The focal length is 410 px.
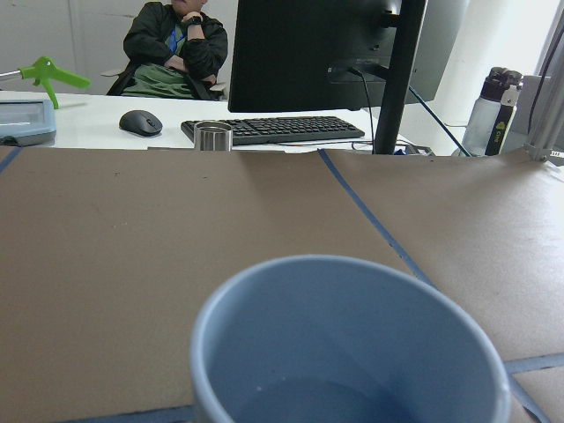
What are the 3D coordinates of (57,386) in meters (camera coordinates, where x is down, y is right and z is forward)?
(0.099, -0.126, 0.227)

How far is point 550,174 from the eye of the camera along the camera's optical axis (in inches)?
25.70

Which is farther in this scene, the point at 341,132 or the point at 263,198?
the point at 341,132

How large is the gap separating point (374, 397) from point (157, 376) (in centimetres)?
12.5

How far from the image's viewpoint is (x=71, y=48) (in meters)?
2.15

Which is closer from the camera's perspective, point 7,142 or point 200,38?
point 7,142

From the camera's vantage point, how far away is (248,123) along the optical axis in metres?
1.00

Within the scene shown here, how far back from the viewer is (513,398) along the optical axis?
255 millimetres

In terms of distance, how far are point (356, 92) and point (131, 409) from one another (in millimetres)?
657

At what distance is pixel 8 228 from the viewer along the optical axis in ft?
1.17

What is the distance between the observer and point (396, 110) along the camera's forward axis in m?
0.71

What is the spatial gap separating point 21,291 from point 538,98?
2.552ft

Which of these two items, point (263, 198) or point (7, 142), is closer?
point (263, 198)

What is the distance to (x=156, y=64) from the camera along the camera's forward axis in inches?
72.98

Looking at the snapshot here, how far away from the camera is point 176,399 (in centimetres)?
22.8

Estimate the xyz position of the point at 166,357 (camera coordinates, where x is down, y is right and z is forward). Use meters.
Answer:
(0.092, -0.072, 0.254)

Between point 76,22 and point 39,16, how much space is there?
0.17 m

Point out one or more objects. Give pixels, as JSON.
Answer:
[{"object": "little clear water", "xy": [327, 397]}]
